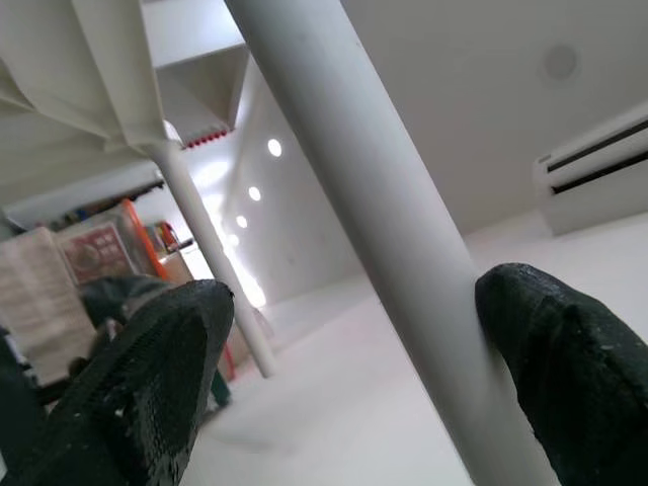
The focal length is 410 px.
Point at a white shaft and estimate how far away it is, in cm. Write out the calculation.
Pixel: (305, 45)
Opposite edges: (359, 257), (447, 212)
Size in pixels = sqrt((447 - 359)**2 + (257 - 212)**2) = 99 px
True size ~ 2.3 cm
Distance = focal length * true size / size in pixels = 410 * 2.3 / 99 = 9.5 cm
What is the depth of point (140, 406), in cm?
6.1
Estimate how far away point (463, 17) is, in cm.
83.2
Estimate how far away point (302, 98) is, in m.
0.090
